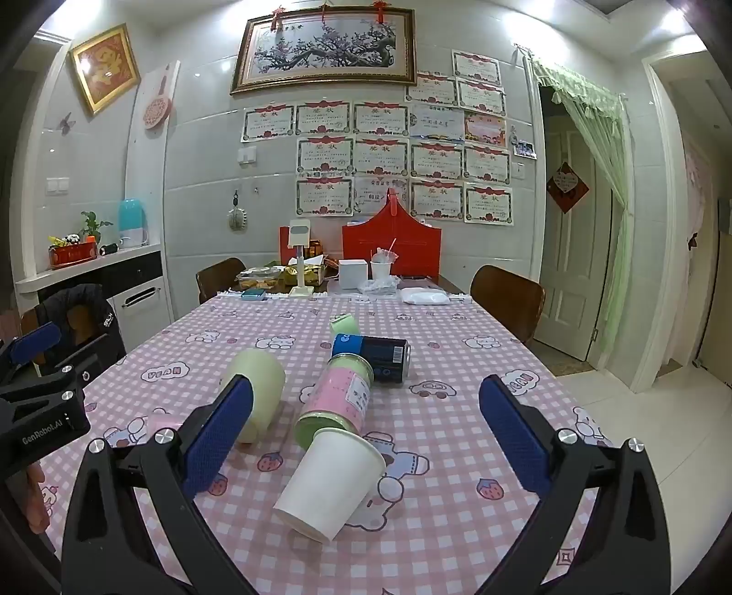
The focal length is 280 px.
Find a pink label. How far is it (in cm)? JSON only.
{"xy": [336, 398], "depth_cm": 27.6}
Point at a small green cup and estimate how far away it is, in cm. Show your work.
Position in the image: (344, 326)
Opposite edges: (330, 327), (357, 322)
Apparent size = sqrt((357 - 330)**2 + (327 - 322)**2) = 27 px
Physical size ~ 5.1 cm
Distance from the camera = focal length * physical size / apparent size = 280 * 5.1 / 27 = 52.9 cm
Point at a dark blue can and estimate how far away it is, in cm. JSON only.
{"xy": [373, 357], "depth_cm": 39.9}
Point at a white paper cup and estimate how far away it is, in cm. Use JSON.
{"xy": [332, 485], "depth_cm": 17.9}
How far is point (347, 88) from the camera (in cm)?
112.1
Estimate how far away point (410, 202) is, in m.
1.289
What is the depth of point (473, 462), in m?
0.256
